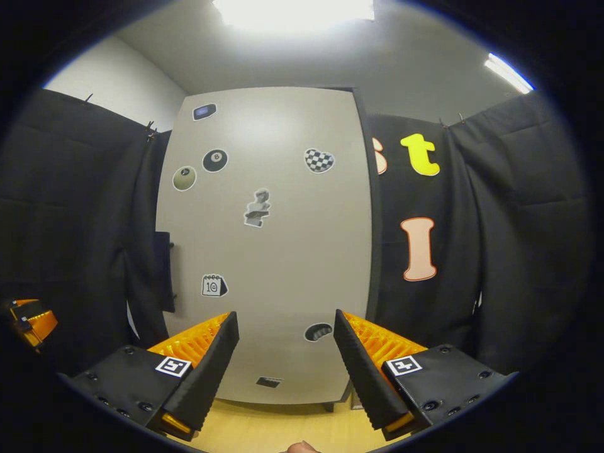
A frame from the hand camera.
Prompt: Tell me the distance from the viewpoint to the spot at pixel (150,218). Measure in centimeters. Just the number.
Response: 86.1

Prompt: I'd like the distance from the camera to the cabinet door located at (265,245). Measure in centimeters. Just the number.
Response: 33.3

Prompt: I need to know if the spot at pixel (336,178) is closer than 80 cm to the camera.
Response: yes

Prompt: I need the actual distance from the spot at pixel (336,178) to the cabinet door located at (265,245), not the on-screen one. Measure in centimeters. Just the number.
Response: 18.3

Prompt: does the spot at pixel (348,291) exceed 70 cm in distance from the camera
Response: no

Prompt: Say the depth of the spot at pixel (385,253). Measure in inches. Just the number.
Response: 37.8

